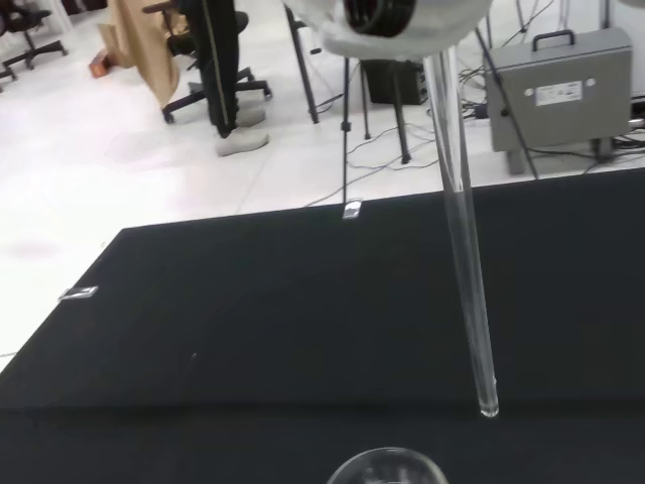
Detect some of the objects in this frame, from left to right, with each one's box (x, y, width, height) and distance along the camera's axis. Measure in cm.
black office chair: [0, 0, 69, 70], 546.5 cm
black office chair: [142, 0, 130, 124], 355.6 cm
black tripod: [284, 6, 87, 133], 291.2 cm
black tripod: [341, 57, 70, 149], 192.2 cm
black box: [362, 60, 65, 45], 286.8 cm
gray metal box: [486, 28, 146, 123], 201.9 cm

